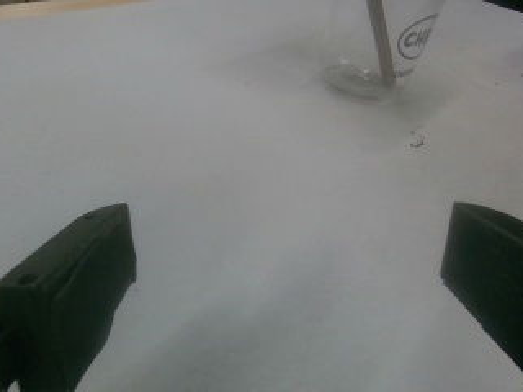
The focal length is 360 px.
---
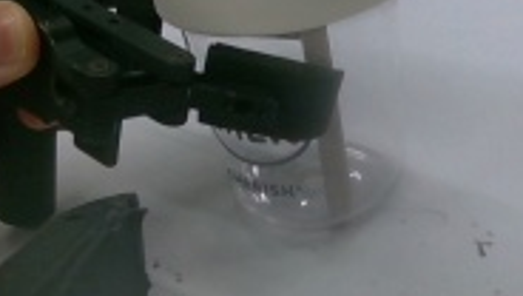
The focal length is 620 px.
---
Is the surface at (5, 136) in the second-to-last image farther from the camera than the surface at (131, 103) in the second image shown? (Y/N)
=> Y
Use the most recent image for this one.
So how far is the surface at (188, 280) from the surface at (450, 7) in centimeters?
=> 24.4 cm
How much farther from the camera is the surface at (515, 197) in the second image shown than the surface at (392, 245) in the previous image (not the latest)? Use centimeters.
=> 4.6 cm
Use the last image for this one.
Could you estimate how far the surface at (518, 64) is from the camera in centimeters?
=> 30.3 cm
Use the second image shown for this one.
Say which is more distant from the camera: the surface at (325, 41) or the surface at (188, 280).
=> the surface at (188, 280)
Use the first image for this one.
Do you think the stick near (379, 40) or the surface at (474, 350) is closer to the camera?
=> the surface at (474, 350)
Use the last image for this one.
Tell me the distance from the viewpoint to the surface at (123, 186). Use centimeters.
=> 27.7 cm
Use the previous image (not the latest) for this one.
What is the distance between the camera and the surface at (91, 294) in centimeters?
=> 7.1 cm
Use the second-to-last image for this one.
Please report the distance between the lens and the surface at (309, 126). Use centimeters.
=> 24.1 cm
